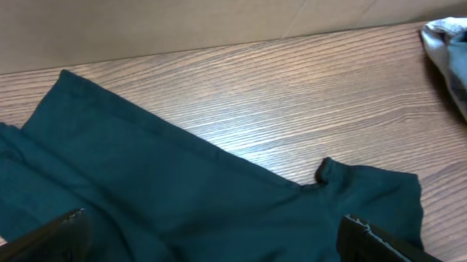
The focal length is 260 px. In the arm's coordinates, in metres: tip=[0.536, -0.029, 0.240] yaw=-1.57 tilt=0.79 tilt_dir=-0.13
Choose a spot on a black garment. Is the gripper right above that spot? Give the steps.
Black garment: at (196, 214)
Spot straight below the gripper: (186, 220)
Gap right in the image ≈ 0.012 m
Gap up in the image ≈ 0.007 m
Image right, in the arm's axes = (cos(yaw), sin(yaw)) = (cos(-1.57), sin(-1.57)) = (0.001, -1.000)
Image up, in the arm's axes = (-sin(yaw), cos(yaw)) = (1.000, 0.001)
Move = gap right · image right + gap up · image up = 0.012 · (0.001, -1.000) + 0.007 · (1.000, 0.001) = (0.007, -0.012) m
New position = tip + move = (0.536, -0.029) + (0.007, -0.012) = (0.543, -0.041) m
Length of the move = √(0.007² + (-0.012)²) = 0.014 m
Lined up (within 0.02 m)? 0.014 < 0.02, so yes
